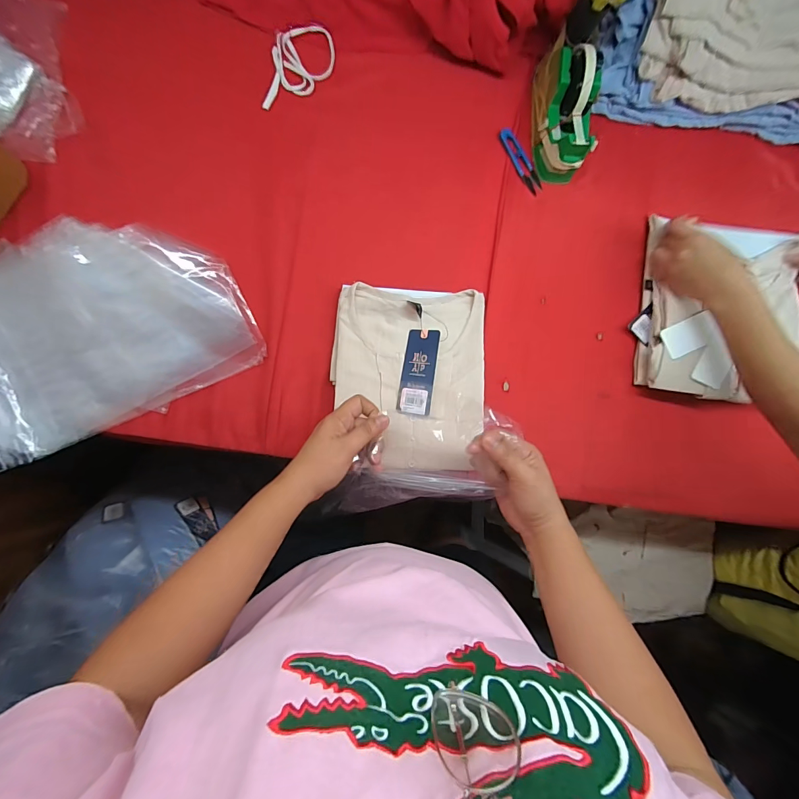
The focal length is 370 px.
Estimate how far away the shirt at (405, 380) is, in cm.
50.6
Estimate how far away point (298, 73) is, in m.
0.521
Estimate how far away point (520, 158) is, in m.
0.553
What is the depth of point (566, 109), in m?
0.486
